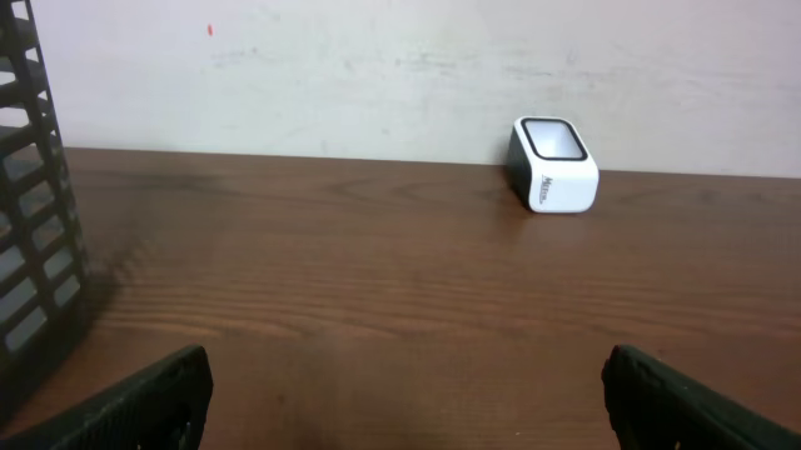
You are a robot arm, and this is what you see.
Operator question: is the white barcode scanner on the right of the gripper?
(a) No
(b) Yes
(b)
